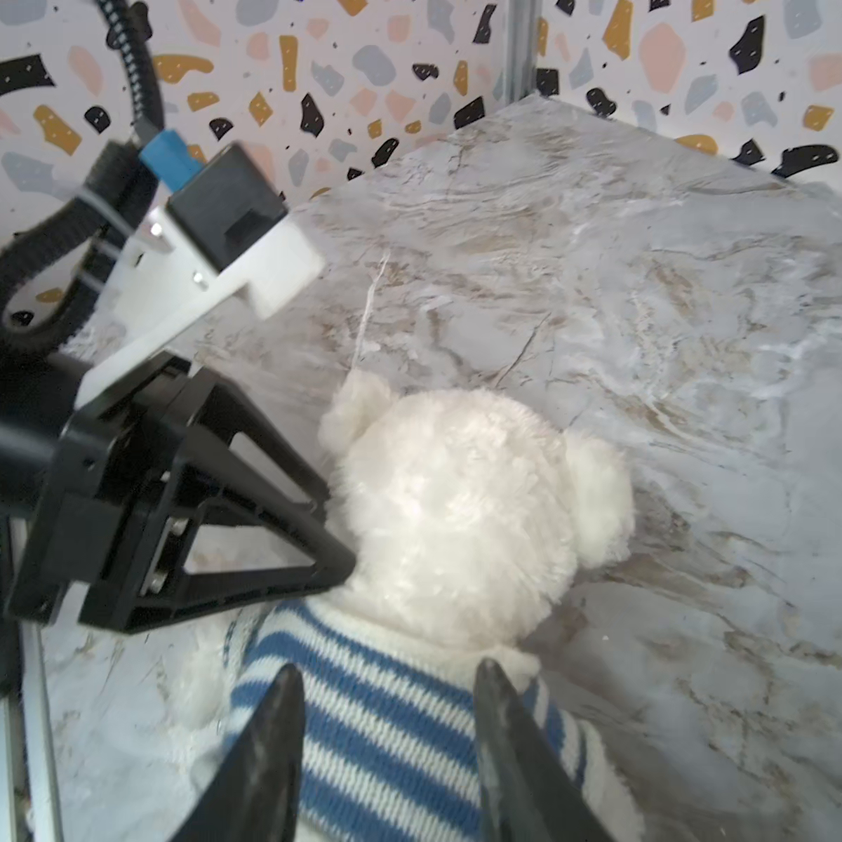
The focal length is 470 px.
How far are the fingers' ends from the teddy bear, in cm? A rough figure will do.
It's 10 centimeters.
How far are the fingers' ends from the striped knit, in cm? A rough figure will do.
It's 7 centimeters.
